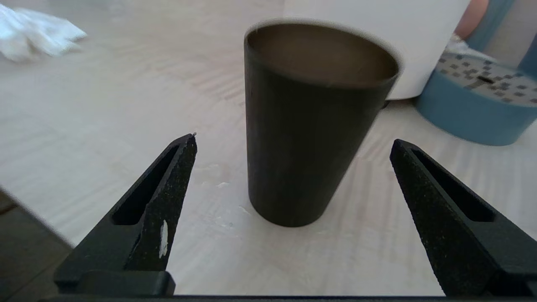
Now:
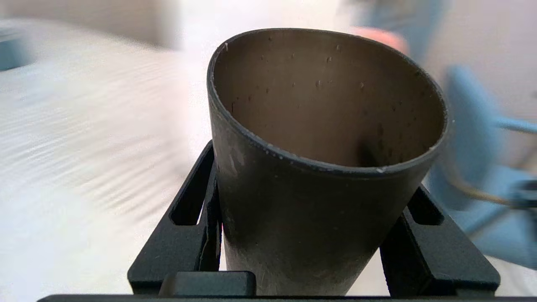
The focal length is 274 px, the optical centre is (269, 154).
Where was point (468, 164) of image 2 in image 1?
out of view
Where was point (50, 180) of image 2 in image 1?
[146, 75]
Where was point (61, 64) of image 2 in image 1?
out of view
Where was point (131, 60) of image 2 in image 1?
out of view
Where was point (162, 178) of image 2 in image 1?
hidden
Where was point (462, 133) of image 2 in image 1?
out of view
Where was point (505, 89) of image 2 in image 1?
out of view
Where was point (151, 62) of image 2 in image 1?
out of view
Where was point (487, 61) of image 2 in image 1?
out of view
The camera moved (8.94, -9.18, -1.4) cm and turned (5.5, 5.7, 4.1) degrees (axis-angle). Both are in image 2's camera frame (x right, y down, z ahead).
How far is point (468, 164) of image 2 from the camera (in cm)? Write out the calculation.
Match in image 1: out of view, so can't triangulate
Depth by eye ~ 74.9 cm
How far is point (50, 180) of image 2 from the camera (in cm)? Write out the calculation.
Match in image 1: (146, 75)
Lens distortion: small
With the camera's turn undone = (146, 75) rotated by (-5.5, -5.7, -4.1) degrees = (110, 110)
Shift in y = 110 - 180 = -70 px
Pixels from centre = 110 - 154 = -44 px
Depth = (focal length * move down - pixels from centre * move ahead) / shift = (274 * (-9.18) - (-44) * (-1.4)) / (-70) = (-2515.32 - 61.6) / (-70) = -2576.92 / (-70) = 36.8 cm
